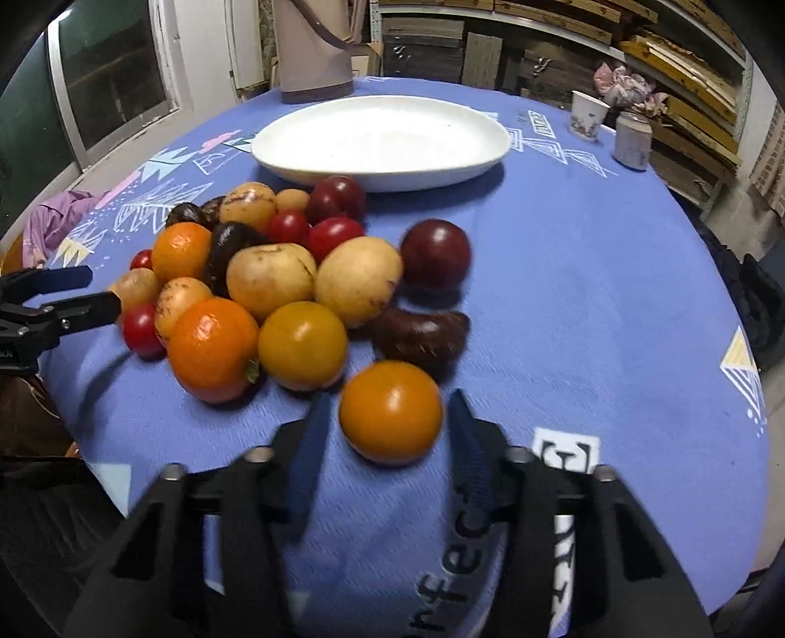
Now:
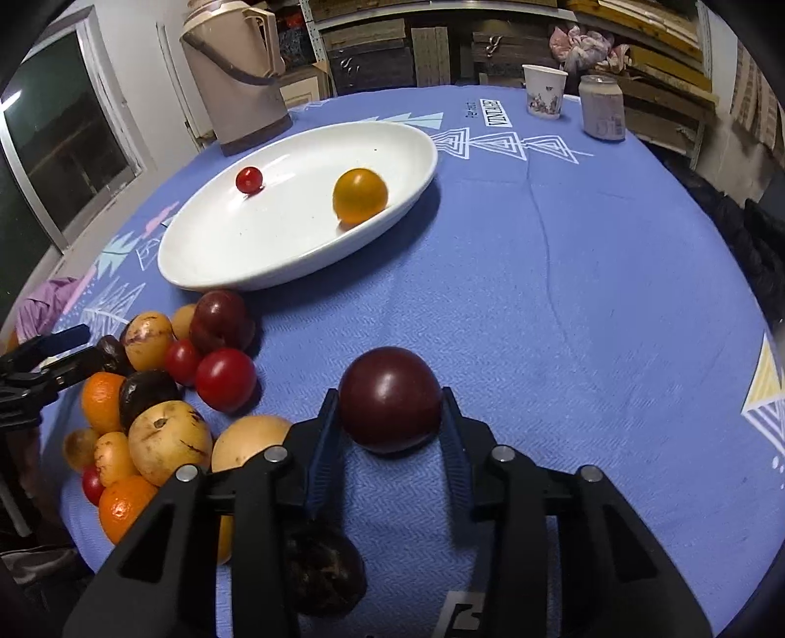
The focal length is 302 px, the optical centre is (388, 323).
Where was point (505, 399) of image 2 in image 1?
[560, 296]
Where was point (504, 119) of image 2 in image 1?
[549, 130]
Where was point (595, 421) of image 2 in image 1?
[619, 327]
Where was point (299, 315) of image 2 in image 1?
[399, 218]
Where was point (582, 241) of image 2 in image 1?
[606, 225]
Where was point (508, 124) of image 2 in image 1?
[552, 135]
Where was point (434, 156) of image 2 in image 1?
[508, 140]
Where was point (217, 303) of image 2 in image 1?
[343, 183]
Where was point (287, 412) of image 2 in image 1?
hidden
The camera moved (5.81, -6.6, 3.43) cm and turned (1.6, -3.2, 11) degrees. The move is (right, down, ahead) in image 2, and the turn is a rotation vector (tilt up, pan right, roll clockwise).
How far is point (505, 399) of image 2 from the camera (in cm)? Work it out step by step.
In image 1: (560, 296)
Lens distortion: too large to triangulate
Estimated depth: about 12.3 cm
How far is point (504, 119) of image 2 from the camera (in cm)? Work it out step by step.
In image 1: (549, 130)
Lens distortion: too large to triangulate
Estimated depth: about 33.8 cm
